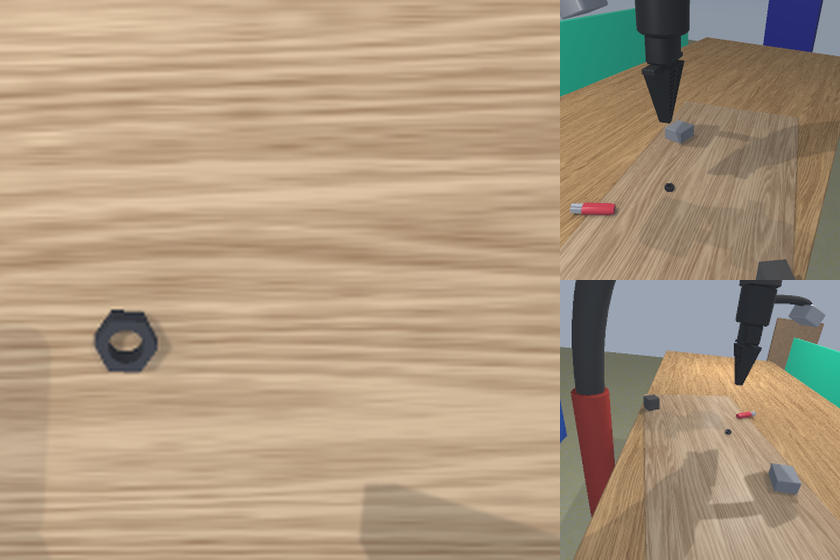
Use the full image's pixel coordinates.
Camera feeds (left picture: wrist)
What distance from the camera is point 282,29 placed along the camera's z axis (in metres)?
0.237

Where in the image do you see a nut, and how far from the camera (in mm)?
[125, 357], 255 mm

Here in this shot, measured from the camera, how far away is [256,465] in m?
0.274

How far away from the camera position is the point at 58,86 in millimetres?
234

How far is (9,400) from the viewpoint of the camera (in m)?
0.258

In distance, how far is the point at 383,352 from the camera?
0.268m

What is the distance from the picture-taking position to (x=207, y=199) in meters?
0.248
